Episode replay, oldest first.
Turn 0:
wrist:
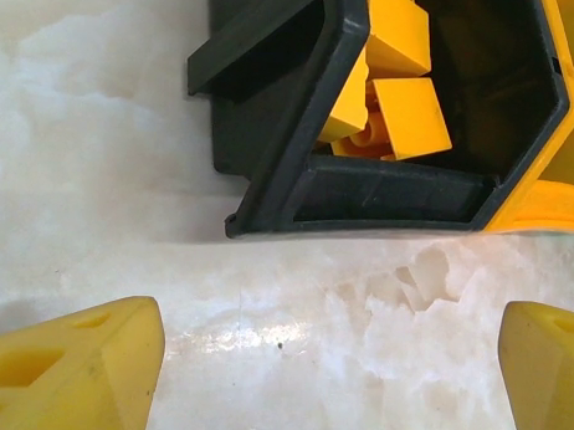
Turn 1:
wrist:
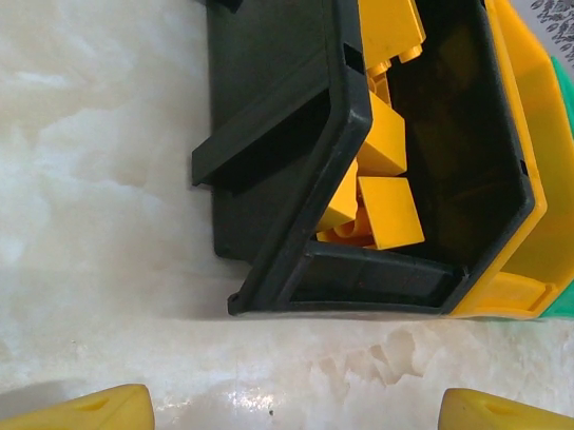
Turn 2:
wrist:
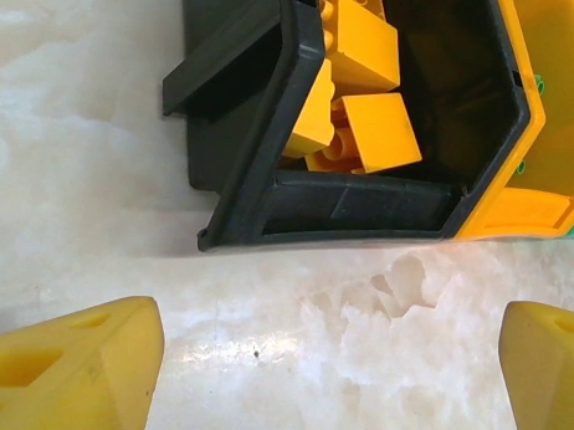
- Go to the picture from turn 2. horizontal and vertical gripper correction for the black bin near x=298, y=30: Left: 8 millimetres / up: 45 millimetres.
